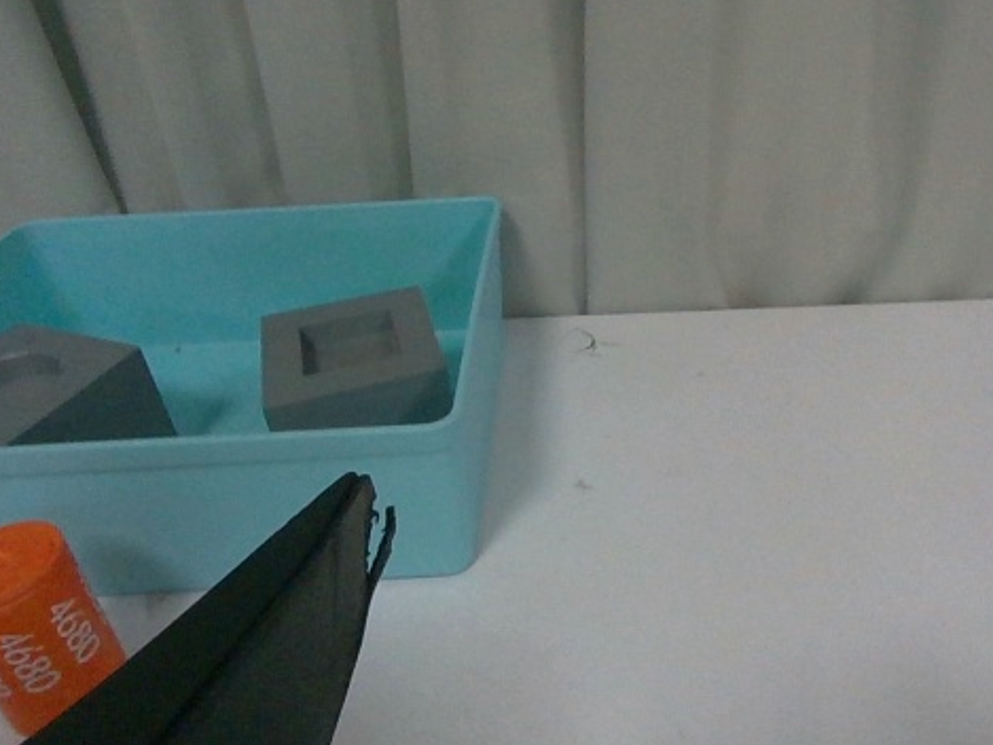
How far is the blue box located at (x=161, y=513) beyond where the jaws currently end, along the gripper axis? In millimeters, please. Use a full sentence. Only counting the approach direction, the blue box located at (x=161, y=513) is forward of the fingertip plane by 199 millimeters.
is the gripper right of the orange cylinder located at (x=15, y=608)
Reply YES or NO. YES
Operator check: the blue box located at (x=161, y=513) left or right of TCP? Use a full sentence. In this image, the blue box located at (x=161, y=513) sits on the gripper's left.
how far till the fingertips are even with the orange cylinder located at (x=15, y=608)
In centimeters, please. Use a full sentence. Projected onto the approach axis, the distance from the fingertips to the orange cylinder located at (x=15, y=608) comes to 13.5 centimeters.
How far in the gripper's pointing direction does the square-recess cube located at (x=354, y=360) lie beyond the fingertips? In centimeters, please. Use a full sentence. Ignoring sideways offset, the square-recess cube located at (x=354, y=360) is ahead of the fingertips along the approach axis by 29.5 centimeters.
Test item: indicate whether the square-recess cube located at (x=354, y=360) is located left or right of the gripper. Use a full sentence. Relative to my fingers, the square-recess cube located at (x=354, y=360) is on my left.
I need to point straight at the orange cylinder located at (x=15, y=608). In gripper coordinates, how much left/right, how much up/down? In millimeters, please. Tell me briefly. Go 233 millimeters left and 190 millimeters down.
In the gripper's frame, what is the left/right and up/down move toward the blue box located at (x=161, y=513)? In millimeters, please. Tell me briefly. You'd move 212 millimeters left and 205 millimeters down.
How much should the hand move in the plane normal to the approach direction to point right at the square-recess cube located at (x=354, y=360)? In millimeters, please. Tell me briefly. Go 148 millimeters left and 188 millimeters down.
